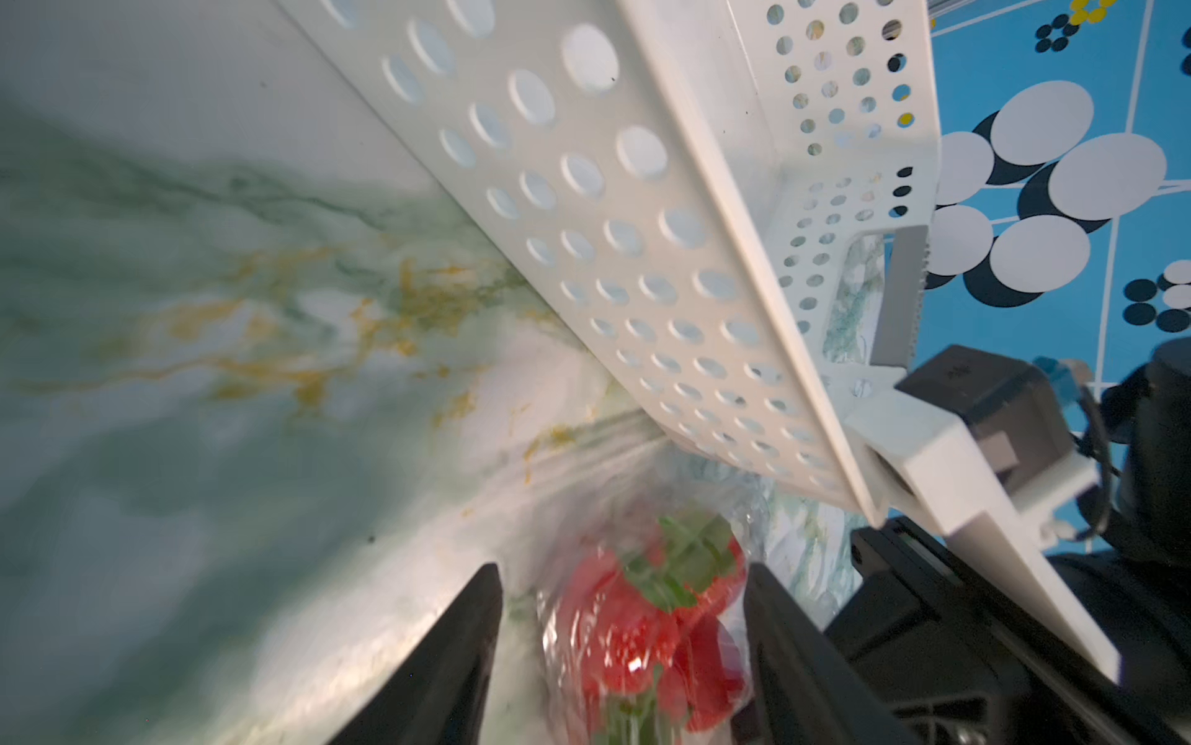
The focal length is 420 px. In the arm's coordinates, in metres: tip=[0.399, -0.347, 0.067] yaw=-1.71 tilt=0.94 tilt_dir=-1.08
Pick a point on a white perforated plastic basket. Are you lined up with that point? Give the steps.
White perforated plastic basket: pixel (639, 135)
Where the gripper would land if lowered vertically: (495, 531)
Gap right in the picture ≈ -0.021 m (measured in the arm's xy plane; from this camera angle, the point appears right of the landing spot)
Gap up in the picture ≈ 0.081 m
Picture right, in the arm's axes = (cos(yaw), sin(yaw)) = (cos(-1.71), sin(-1.71)) = (-0.139, -0.990)
Picture up, in the arm's axes = (-sin(yaw), cos(yaw)) = (0.990, -0.139)
Move = gap right × picture right + gap up × picture up = -0.021 × (-0.139, -0.990) + 0.081 × (0.990, -0.139) = (0.083, 0.010) m
Target = tip + move = (0.399, -0.347) + (0.083, 0.010) = (0.482, -0.337) m
Length of the move = √(0.083² + 0.010²) = 0.084 m
Lined up (within 0.02 m)? 0.084 ≥ 0.02, so no
